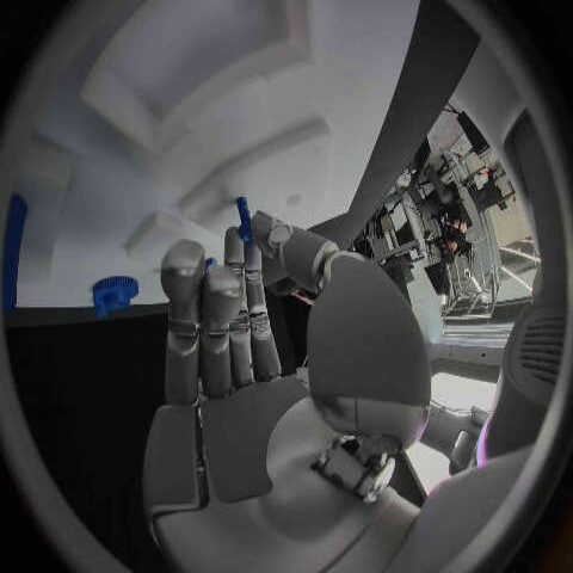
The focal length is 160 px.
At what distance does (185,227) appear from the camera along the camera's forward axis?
12.0 cm

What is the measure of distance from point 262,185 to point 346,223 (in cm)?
22.7

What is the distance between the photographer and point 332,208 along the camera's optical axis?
20.1cm

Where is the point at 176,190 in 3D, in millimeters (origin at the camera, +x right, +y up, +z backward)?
(-69, 49, -83)

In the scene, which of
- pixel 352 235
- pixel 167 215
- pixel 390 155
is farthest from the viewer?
pixel 352 235

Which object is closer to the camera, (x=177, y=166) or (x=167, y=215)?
(x=177, y=166)

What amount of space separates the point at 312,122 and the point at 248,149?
4.0cm

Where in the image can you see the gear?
(115, 293)

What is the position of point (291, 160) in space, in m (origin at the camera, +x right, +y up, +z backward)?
(0.007, 0.068, -0.097)

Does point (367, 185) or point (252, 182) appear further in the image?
point (367, 185)

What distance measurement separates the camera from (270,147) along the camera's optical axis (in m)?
0.083

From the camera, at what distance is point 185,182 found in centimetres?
8.2

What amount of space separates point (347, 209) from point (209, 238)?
19.6 centimetres

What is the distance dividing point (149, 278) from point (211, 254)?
93 mm

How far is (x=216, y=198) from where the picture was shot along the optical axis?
0.339ft

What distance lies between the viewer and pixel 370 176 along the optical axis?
5.92 inches

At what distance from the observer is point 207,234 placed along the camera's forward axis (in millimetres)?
144

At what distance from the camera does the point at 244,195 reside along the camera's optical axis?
11.2 cm
